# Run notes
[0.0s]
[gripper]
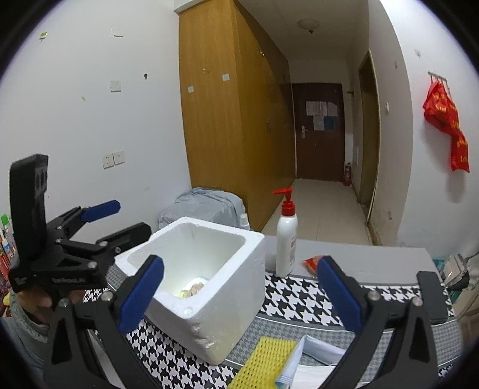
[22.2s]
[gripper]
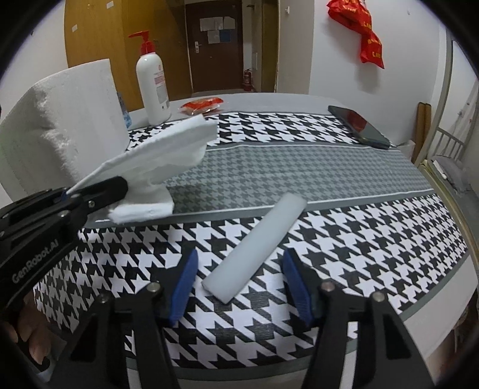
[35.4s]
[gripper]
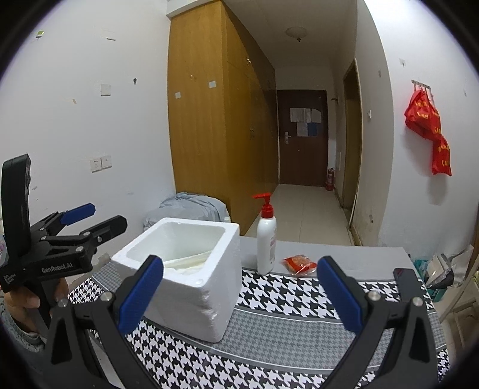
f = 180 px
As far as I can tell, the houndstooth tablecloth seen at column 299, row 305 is 0.33 m from the camera.
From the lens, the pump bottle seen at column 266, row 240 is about 0.39 m away.
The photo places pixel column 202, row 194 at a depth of 1.68 m.
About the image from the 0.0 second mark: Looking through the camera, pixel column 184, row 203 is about 1.52 m away.
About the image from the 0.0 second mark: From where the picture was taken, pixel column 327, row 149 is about 3.31 m away.
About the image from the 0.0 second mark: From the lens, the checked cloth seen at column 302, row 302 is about 0.31 m away.
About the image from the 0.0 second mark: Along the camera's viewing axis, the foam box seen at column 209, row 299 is 0.17 m out.
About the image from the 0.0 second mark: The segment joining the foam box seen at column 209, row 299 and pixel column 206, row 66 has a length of 1.67 m.
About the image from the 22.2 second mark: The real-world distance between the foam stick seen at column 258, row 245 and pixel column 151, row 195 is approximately 0.09 m.
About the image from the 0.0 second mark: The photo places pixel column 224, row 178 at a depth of 1.59 m.
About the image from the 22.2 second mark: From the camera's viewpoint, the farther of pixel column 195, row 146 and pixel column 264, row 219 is pixel column 264, row 219.
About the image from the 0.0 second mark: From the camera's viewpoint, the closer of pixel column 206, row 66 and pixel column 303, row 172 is pixel column 206, row 66.
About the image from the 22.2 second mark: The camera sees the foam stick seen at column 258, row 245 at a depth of 0.12 m.
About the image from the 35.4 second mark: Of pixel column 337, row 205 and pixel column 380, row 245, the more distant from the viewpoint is pixel column 337, row 205.
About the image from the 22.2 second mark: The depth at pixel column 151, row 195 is 0.12 m.
